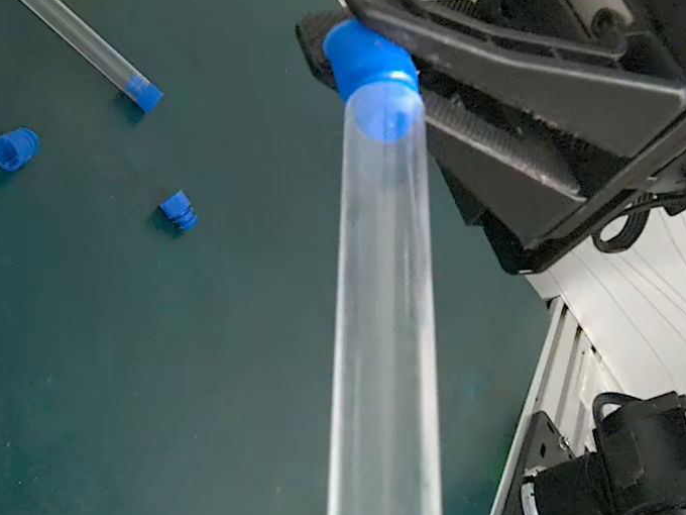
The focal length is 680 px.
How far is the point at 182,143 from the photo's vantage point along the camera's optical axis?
45.0cm

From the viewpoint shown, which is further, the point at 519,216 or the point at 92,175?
the point at 92,175

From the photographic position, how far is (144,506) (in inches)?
12.69

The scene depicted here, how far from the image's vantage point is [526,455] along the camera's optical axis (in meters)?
0.57

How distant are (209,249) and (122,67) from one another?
4.76 inches

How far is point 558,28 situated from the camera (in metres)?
0.17

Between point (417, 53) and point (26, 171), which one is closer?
point (417, 53)

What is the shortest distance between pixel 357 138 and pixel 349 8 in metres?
0.03

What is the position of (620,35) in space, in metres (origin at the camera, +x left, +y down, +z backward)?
(-0.066, -0.049, -0.156)

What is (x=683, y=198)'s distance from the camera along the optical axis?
0.22 meters

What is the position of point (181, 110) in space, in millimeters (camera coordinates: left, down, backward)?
(109, -94, -465)

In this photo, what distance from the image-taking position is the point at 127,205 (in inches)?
15.57

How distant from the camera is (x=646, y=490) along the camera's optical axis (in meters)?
0.47

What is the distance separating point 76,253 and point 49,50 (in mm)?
127

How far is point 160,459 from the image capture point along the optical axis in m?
0.34

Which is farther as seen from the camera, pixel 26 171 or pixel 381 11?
pixel 26 171

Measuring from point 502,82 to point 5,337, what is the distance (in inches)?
10.08

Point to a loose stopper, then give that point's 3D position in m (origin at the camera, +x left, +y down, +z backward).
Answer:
[13, 147], at (0.162, -0.051, -0.341)
